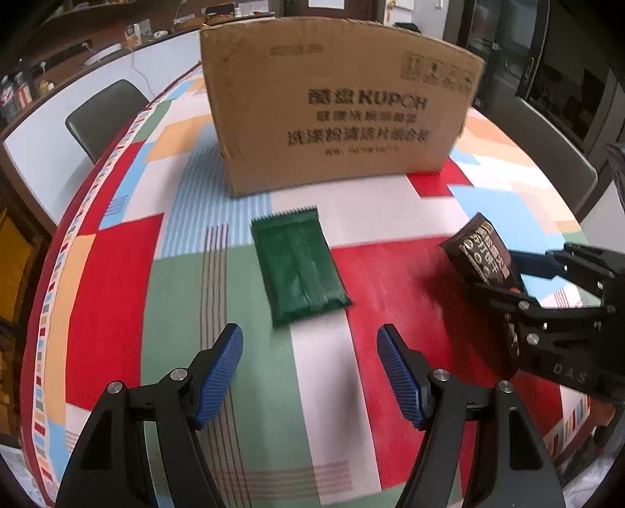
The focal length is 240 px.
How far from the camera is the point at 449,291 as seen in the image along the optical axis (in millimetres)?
162

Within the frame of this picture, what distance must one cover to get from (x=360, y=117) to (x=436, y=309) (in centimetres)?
15.7

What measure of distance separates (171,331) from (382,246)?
0.169 m

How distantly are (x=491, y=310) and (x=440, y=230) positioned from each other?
0.094 m

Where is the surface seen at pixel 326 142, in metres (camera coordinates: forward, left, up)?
(0.175, -0.014, 0.099)

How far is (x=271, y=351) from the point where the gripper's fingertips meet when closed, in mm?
31

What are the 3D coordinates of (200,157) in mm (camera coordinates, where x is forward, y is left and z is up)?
(248, 131, 130)

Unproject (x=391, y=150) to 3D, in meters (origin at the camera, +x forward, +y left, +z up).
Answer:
(0.195, -0.076, 0.107)

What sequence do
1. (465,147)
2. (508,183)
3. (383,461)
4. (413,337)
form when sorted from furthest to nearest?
(465,147)
(508,183)
(413,337)
(383,461)

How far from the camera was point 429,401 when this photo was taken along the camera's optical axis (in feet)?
0.214

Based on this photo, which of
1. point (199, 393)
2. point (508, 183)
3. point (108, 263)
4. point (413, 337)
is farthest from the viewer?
point (508, 183)

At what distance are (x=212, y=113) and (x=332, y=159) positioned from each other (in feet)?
0.347

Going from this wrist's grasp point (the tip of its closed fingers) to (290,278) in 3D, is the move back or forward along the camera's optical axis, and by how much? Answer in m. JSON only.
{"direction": "forward", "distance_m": 0.027}

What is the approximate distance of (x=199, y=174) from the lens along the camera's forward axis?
0.754ft

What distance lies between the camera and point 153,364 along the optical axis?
0.130 m

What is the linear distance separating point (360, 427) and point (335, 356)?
0.157 ft

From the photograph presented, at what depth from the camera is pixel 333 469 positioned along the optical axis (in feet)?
0.335

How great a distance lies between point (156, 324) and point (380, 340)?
150 millimetres

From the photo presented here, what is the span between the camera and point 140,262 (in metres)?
0.171

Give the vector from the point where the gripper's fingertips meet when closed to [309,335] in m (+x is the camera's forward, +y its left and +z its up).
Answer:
(0.016, 0.000, -0.009)

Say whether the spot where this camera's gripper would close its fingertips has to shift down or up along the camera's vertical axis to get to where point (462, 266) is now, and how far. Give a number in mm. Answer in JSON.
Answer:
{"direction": "up", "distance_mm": 34}

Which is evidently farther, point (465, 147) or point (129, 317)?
point (465, 147)

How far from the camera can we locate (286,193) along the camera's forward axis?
0.689ft

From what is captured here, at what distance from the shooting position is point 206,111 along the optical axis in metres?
0.330

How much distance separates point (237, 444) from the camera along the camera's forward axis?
108 mm

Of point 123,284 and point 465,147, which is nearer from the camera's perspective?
point 123,284

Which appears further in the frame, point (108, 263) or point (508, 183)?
point (508, 183)
